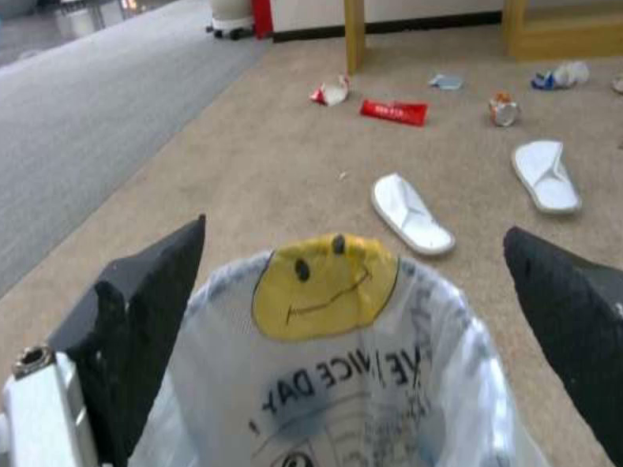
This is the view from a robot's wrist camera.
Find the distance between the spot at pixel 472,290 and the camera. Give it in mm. 657 millimetres
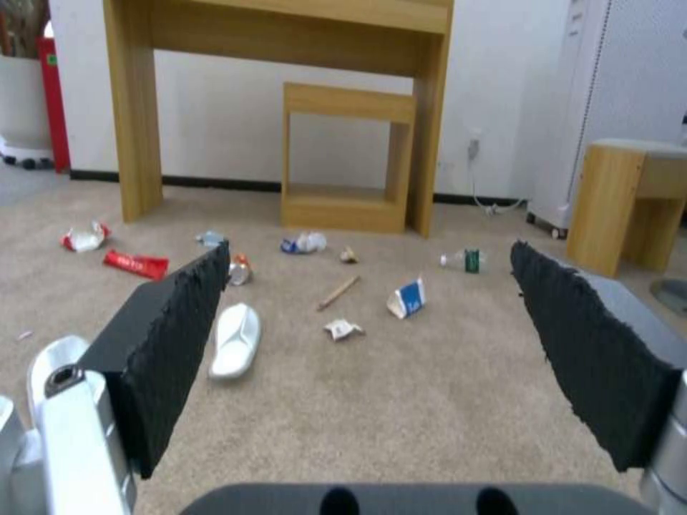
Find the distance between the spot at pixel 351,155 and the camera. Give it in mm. 2124 millimetres
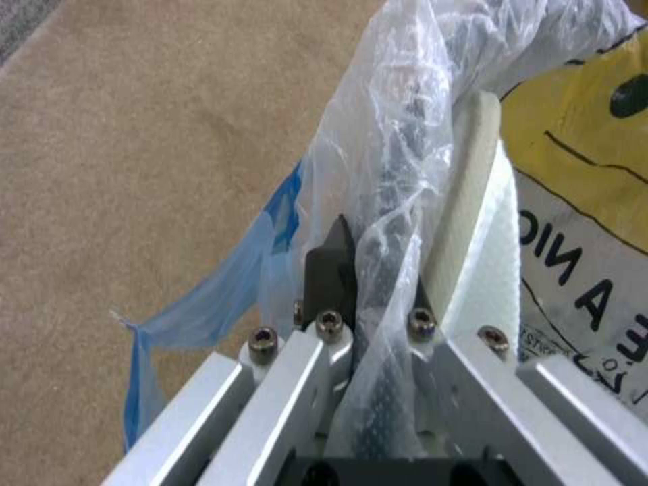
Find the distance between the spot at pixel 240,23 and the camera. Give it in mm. 521 millimetres
